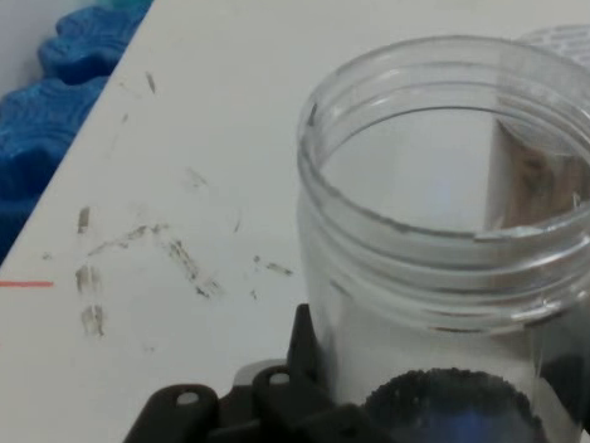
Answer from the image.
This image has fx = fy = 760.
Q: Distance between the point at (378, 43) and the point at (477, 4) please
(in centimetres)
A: roughly 9.8 centimetres
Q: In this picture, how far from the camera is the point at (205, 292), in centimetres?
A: 38.6 centimetres or so.
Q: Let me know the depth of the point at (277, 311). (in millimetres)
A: 372 millimetres or so.
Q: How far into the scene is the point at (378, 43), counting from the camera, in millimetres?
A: Looks like 573 millimetres.
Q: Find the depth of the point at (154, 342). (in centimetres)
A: That's 36.4 centimetres.
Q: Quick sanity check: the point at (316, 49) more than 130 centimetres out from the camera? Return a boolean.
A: False
